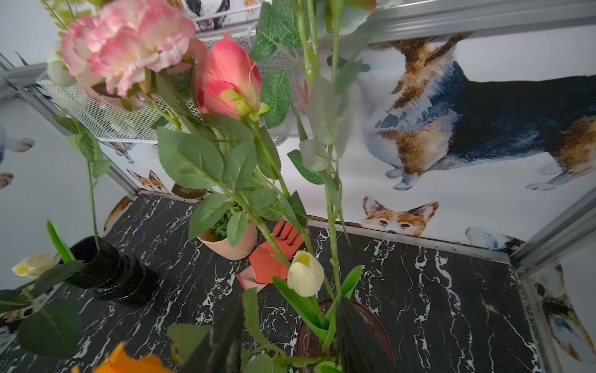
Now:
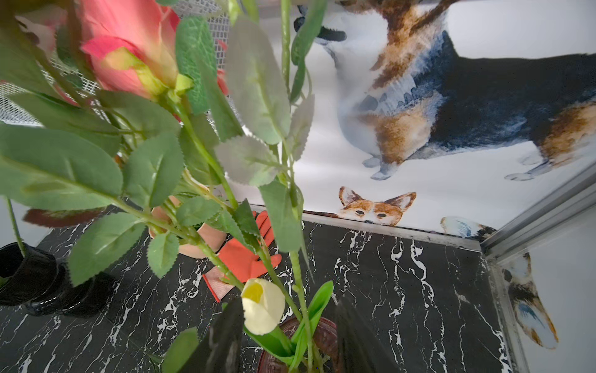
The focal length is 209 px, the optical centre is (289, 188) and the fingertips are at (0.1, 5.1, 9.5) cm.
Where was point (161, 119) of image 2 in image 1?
[241, 133]
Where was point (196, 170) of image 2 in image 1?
[262, 168]
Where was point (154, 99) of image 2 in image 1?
[239, 119]
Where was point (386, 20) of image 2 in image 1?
[403, 55]
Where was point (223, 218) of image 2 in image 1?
[281, 202]
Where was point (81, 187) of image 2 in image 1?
[203, 173]
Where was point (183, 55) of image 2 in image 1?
[266, 91]
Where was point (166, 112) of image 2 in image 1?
[245, 128]
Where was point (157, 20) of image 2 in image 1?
[248, 70]
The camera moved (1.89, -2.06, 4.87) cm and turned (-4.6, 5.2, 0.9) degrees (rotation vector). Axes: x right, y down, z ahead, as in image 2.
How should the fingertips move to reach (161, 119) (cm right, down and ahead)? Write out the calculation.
In image 1: (241, 133)
Lens distortion: small
Without the rotation = (241, 133) rotated by (4.6, -5.2, -0.9) degrees = (218, 114)
Shift in x = 218 - 161 = 57 px
Pixels from centre = 218 - 289 = -71 px
Depth = (focal length * move right - pixels from centre * move ahead) / shift = (209 * 1.89 - (-71) * 4.87) / 57 = (395.01 - (-345.77)) / 57 = 740.78 / 57 = 13.0 cm
Right of the camera: about -8.0 cm
Down from the camera: about -4.0 cm
Offset = (right, down, depth) - fingertips = (-8.0, -4.0, 13.0) - (0.1, 5.1, 9.5) = (-8.1, -9.1, 3.5) cm
Is that point where the fingertips would close? no
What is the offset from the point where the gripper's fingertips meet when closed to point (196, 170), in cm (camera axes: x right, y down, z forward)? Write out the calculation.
In image 1: (262, 168)
Lens distortion: small
Without the rotation = (262, 168) rotated by (4.6, -5.2, -0.9) degrees = (242, 151)
Shift in x = 242 - 196 = 46 px
Pixels from centre = 242 - 289 = -47 px
Depth = (focal length * move right - pixels from centre * move ahead) / shift = (209 * 1.89 - (-47) * 4.87) / 46 = (395.01 - (-228.89)) / 46 = 623.9 / 46 = 13.6 cm
Right of the camera = (x - centre x) * depth / focal length = (196 - 289) * 13.6 / 209 = -6.1 cm
Down from the camera = (y - centre y) * depth / focal length = (170 - 188) * 13.6 / 209 = -1.2 cm
Offset = (right, down, depth) - fingertips = (-6.1, -1.2, 13.6) - (0.1, 5.1, 9.5) = (-6.2, -6.3, 4.1) cm
Is that point where the fingertips would close? no
